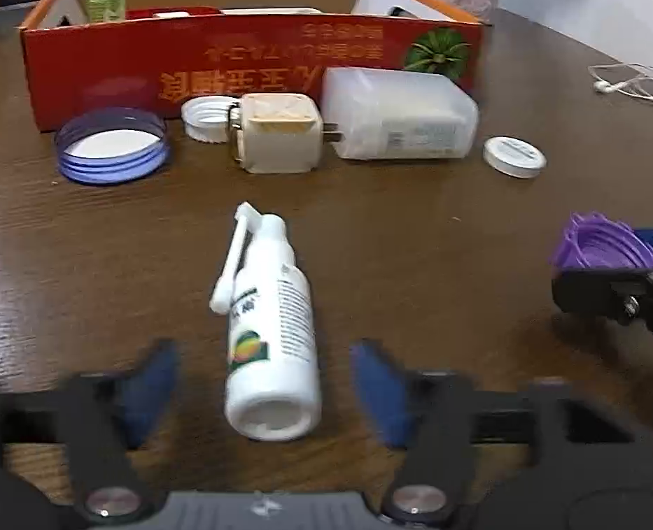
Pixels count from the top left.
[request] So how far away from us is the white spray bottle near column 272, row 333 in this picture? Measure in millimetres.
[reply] approximately 151 millimetres
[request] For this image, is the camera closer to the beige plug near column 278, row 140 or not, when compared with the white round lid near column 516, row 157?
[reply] yes
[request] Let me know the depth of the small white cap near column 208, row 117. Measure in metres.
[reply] approximately 0.295 metres
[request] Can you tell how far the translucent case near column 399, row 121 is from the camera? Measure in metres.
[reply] approximately 0.284 metres
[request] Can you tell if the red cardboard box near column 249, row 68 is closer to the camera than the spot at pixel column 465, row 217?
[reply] no
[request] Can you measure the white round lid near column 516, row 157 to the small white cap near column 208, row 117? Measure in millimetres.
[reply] approximately 193 millimetres
